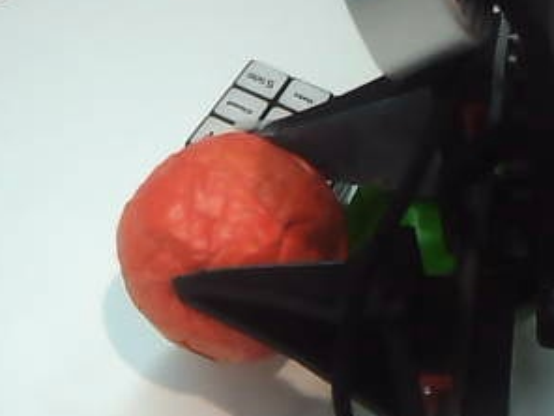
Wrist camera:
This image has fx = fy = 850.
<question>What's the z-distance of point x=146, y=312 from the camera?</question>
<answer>The camera is 26.3 centimeters from point x=146, y=312.</answer>
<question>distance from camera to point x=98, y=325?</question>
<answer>Maybe 32.7 centimeters.</answer>
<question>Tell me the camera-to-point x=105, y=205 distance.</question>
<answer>36.4 centimeters, roughly.</answer>
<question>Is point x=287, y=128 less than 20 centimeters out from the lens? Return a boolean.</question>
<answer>false</answer>
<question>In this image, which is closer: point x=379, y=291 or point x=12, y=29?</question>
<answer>Point x=379, y=291 is closer to the camera.</answer>
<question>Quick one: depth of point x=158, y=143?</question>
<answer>That's 39.0 centimeters.</answer>
